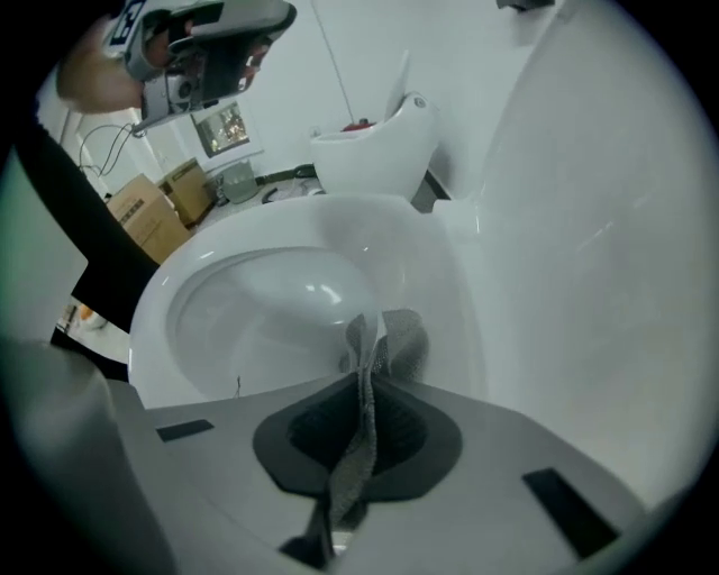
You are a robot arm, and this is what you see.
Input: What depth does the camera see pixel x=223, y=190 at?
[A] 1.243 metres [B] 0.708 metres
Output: A
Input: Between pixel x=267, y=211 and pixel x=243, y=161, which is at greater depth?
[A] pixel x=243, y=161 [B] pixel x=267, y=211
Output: A
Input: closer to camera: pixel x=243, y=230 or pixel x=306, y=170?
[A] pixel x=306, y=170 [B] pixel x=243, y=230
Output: B
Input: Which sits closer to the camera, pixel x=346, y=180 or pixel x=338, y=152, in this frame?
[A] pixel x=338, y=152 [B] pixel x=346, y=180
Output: A
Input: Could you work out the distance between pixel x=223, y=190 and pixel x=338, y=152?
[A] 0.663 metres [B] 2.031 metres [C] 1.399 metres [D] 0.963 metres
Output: C
